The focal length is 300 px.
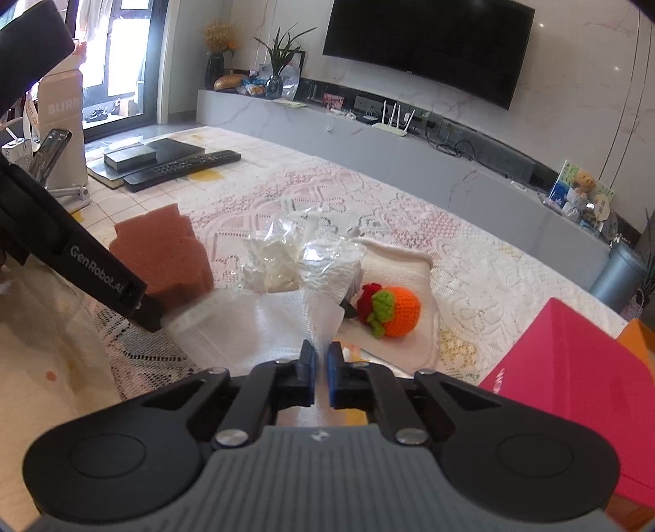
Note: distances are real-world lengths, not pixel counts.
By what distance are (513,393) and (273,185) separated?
16.58 inches

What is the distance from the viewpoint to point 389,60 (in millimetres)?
1459

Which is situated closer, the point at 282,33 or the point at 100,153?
the point at 100,153

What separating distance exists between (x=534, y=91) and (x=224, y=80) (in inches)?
83.88

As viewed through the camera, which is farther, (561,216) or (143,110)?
(143,110)

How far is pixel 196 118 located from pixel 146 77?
0.634m

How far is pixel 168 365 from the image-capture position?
197 millimetres

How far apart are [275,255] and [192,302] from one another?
0.260 feet

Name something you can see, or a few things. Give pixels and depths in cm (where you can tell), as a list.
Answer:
- white bottle (61,122)
- white cloth (409,266): 30.1 cm
- crocheted orange fruit (392,310): 23.3 cm

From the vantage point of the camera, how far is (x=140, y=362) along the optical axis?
19.1 centimetres

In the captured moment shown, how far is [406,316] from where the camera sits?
0.775 feet

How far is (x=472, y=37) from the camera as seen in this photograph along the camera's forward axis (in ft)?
3.739

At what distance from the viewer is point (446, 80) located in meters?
1.366

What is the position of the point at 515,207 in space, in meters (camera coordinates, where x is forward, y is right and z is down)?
(1.380, 1.018, -0.366)

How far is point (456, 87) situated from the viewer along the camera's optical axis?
1358mm

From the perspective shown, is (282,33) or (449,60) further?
(282,33)

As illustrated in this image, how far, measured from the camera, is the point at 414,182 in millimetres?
1625

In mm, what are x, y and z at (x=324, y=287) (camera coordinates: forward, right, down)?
(224, 0, 8)
